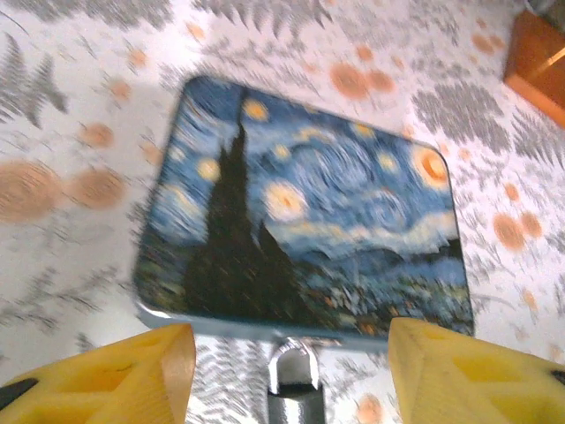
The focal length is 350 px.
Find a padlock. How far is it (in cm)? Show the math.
Position in the image: (297, 402)
Opposite edges: (269, 381), (319, 381)
Apparent span = 319 - 269 = 50 px
Physical span ≈ 2.8 cm
Depth = focal length * physical span / apparent span = 350 * 2.8 / 50 = 19.6 cm
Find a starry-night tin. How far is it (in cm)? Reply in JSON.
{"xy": [301, 221], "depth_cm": 16.9}
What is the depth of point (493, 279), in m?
0.31
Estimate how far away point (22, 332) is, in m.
0.17
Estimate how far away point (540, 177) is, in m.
0.40
